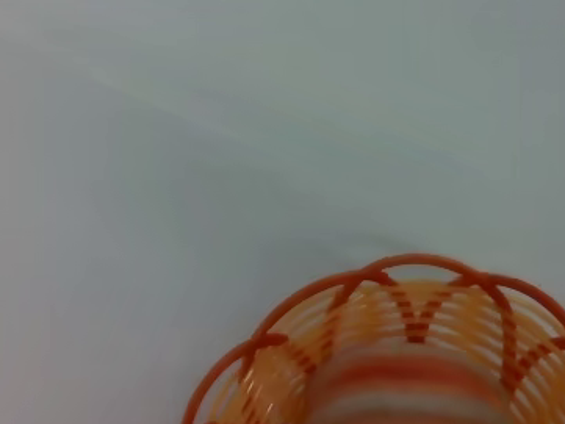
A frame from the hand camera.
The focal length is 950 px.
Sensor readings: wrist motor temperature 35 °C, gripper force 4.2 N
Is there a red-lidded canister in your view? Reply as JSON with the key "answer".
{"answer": "no"}
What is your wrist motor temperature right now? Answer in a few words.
35 °C
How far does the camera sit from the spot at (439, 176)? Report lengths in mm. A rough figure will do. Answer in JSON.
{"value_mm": 358}
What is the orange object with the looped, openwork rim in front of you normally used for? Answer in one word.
Holding
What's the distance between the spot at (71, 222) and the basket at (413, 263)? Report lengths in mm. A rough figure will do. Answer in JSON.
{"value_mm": 122}
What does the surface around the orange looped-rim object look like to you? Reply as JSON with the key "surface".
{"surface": "plain, smooth, pale grey or whitish"}
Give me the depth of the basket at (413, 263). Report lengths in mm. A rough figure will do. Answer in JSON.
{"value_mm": 333}
